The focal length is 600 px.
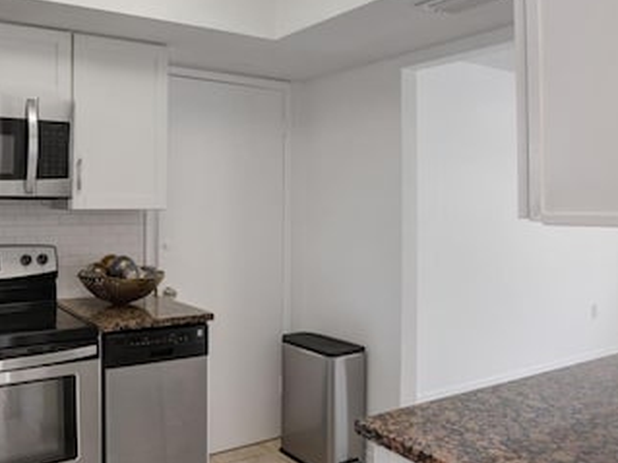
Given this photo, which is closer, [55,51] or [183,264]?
[55,51]

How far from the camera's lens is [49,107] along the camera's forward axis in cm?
242

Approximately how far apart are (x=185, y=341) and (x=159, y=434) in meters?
0.40

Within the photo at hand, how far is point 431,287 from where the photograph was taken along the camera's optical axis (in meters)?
3.64

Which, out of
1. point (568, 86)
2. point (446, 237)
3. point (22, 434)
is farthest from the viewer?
point (446, 237)

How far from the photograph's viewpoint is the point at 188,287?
342 cm

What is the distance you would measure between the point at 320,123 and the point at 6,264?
2.03 meters

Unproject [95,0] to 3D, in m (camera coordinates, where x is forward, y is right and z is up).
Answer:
(2.25, -0.84, 0.92)

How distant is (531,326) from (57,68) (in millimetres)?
3718

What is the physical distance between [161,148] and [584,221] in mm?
2130

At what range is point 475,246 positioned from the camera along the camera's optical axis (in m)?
4.04

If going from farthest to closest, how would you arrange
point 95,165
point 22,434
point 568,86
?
point 95,165 → point 22,434 → point 568,86

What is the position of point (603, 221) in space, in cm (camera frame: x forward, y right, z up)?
(107, 46, 2)

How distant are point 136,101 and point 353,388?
189cm

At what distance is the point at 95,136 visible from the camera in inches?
103

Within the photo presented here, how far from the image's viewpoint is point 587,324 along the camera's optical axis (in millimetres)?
5289

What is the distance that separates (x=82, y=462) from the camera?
7.56ft

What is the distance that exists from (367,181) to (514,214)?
1407 millimetres

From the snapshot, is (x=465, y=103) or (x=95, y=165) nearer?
(x=95, y=165)

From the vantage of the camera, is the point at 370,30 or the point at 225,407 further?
the point at 225,407

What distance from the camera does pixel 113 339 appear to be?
2.39m

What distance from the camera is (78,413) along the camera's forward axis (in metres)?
2.28

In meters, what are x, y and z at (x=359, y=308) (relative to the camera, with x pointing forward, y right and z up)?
(3.53, 0.26, -0.43)
